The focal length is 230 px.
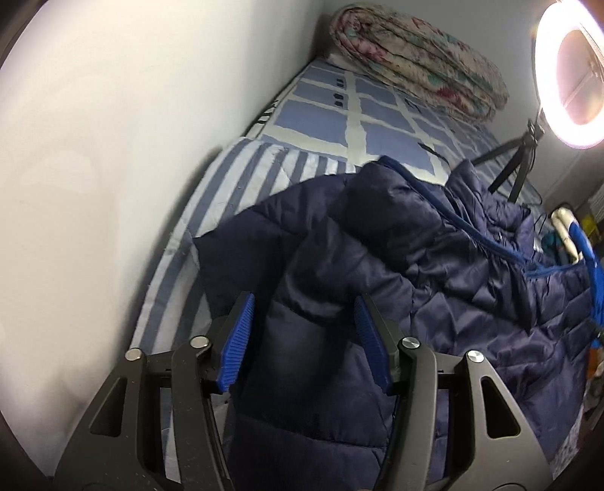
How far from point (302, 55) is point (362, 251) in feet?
2.006

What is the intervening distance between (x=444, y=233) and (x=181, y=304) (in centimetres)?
18.1

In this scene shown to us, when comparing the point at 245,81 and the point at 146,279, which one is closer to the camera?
the point at 146,279

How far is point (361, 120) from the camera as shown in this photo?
37.3 cm

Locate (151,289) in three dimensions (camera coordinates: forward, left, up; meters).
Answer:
(0.128, 0.100, -0.034)

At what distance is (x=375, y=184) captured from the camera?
141mm

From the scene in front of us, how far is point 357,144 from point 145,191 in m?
0.281

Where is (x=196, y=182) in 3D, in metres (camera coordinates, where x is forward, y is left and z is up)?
(0.215, 0.108, 0.057)

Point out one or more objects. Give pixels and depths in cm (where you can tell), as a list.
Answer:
- dark navy quilted puffer jacket (434,272)
- folded floral quilt (415,64): 55.8 cm
- white wall (94,151)
- ring light (570,71)

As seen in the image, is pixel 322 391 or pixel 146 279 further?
pixel 146 279

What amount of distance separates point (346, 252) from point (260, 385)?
0.297 feet

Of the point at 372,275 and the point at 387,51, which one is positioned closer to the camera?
the point at 372,275

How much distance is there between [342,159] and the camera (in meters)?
0.279

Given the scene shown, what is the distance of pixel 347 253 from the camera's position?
5.33 inches

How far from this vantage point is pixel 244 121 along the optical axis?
0.294 meters

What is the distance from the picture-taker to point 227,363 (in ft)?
0.221

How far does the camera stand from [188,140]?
0.173m

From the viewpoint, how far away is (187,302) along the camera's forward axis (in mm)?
131
